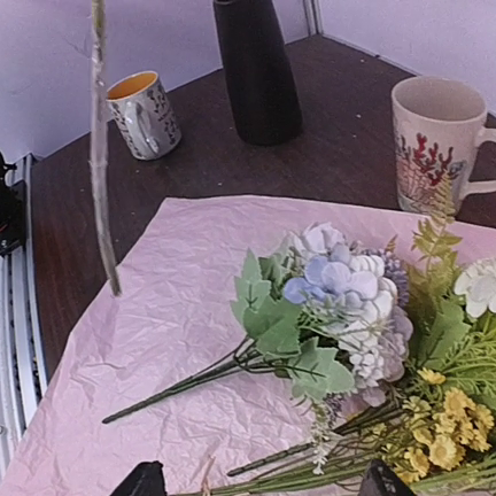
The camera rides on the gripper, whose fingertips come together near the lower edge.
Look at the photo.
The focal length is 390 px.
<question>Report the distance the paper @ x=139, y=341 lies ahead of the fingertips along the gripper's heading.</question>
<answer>approx. 25.2 centimeters</answer>
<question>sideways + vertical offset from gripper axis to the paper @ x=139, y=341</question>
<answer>left 11.6 centimeters; down 12.5 centimeters</answer>
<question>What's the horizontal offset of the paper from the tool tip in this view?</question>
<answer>left 11.6 centimeters</answer>
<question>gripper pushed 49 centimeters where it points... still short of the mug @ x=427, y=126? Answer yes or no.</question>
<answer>no</answer>
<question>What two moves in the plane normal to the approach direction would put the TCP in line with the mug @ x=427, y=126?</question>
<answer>right 14.6 centimeters; up 8.3 centimeters</answer>
